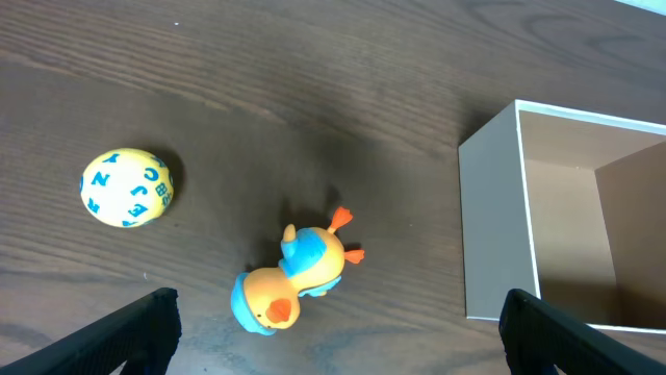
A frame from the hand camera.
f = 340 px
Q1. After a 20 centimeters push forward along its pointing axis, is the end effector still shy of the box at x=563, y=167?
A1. yes

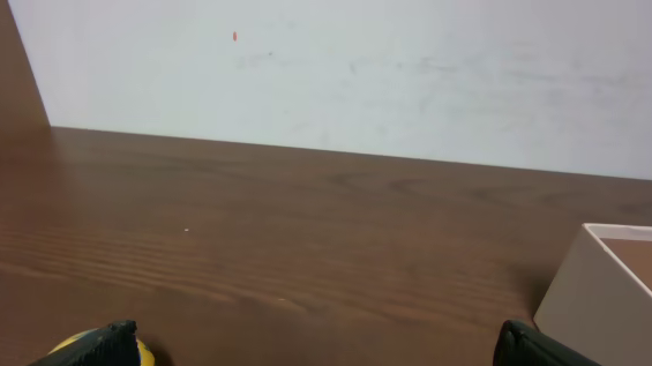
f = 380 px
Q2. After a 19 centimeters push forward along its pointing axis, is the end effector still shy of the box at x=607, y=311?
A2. no

